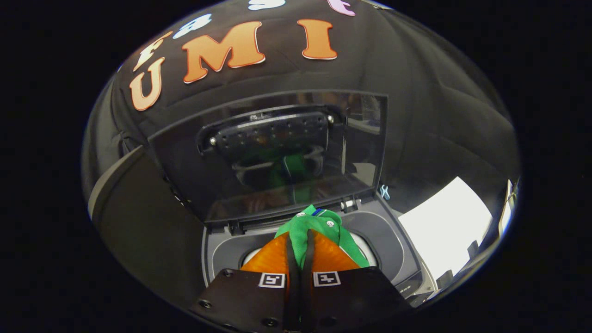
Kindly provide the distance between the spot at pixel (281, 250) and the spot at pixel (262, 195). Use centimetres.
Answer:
14.0
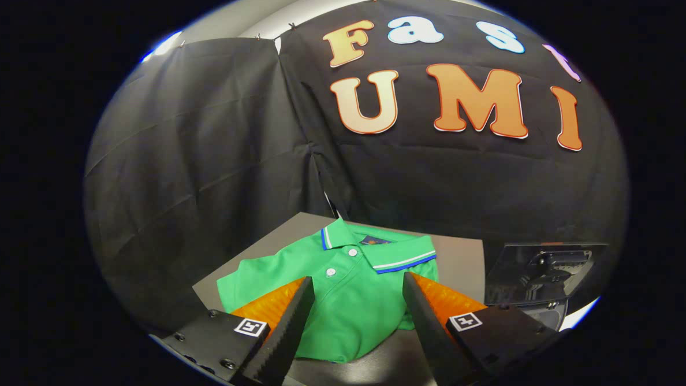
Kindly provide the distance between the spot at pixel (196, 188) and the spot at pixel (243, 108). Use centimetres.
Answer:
44.3
